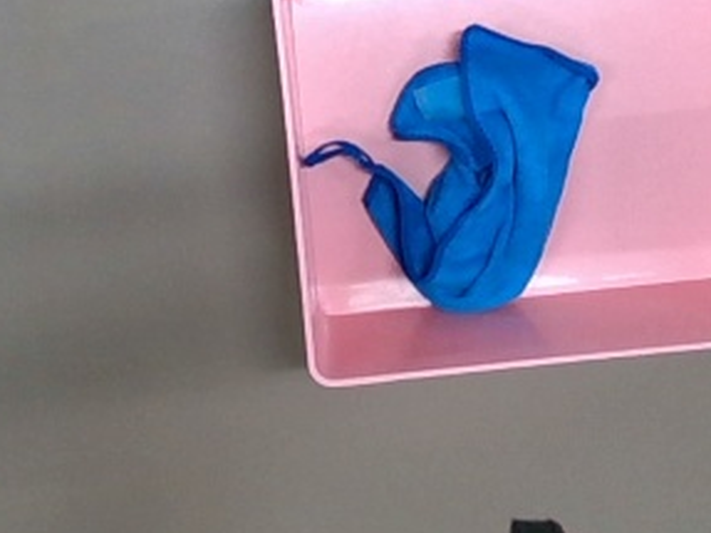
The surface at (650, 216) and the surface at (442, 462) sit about 22.1 cm from each other.
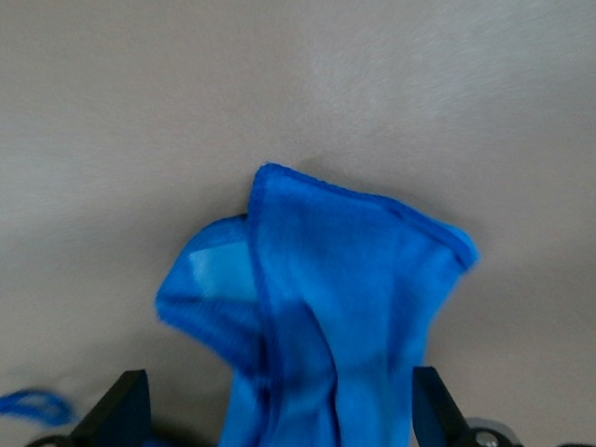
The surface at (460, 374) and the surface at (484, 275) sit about 4.8 cm from each other.
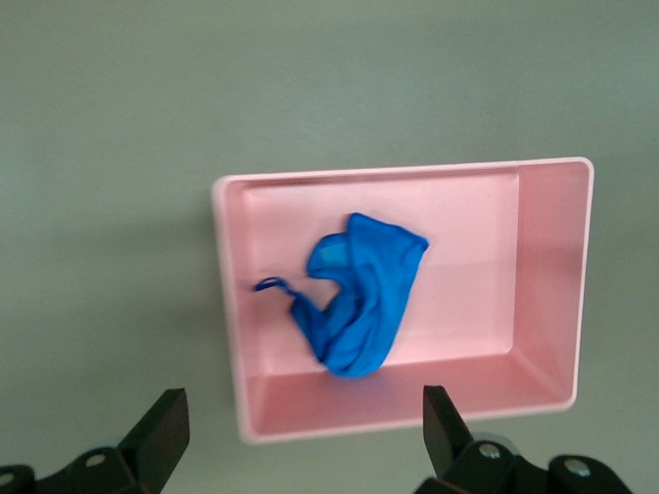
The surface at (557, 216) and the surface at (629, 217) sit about 14.3 cm from each other.
